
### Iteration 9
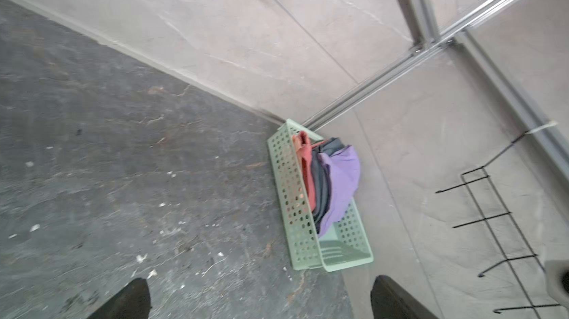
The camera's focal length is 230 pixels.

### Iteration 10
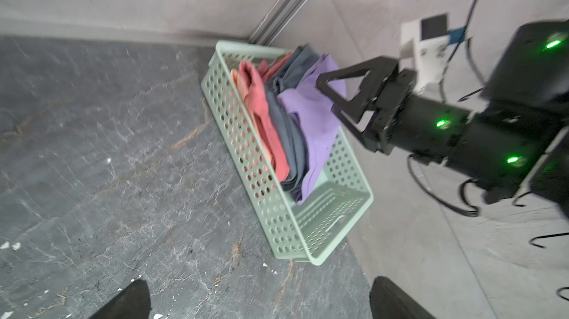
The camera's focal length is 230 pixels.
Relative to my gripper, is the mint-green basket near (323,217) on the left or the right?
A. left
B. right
B. right

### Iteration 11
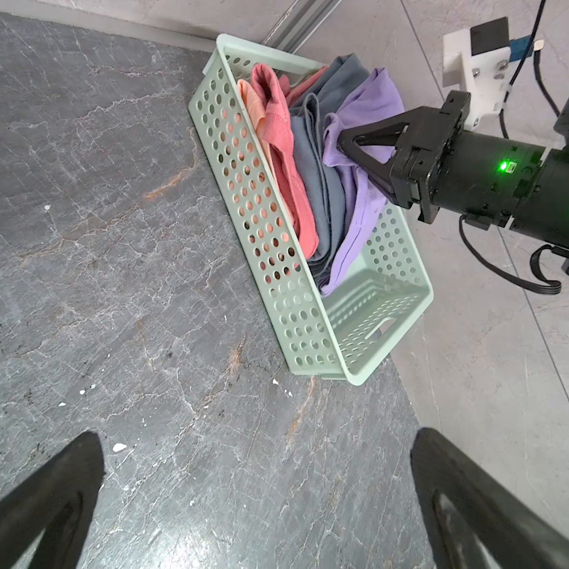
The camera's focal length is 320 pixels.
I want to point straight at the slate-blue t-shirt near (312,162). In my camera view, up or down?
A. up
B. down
A. up
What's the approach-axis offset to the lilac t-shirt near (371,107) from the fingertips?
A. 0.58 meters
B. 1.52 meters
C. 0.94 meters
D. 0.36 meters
D. 0.36 meters
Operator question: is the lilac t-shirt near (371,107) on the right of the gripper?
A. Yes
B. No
A. Yes

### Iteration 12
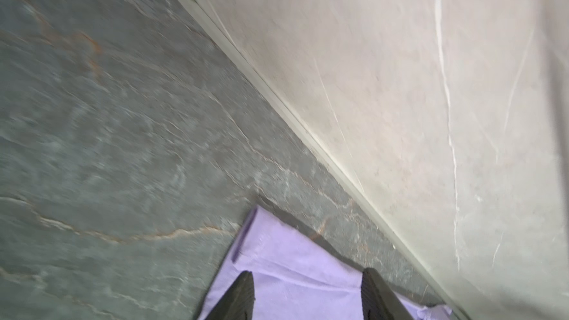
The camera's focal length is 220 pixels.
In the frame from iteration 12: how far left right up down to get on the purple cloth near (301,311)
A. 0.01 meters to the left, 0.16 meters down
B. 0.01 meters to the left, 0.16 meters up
A. 0.01 meters to the left, 0.16 meters down
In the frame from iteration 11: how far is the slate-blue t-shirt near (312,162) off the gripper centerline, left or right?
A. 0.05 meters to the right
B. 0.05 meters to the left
A. 0.05 meters to the right
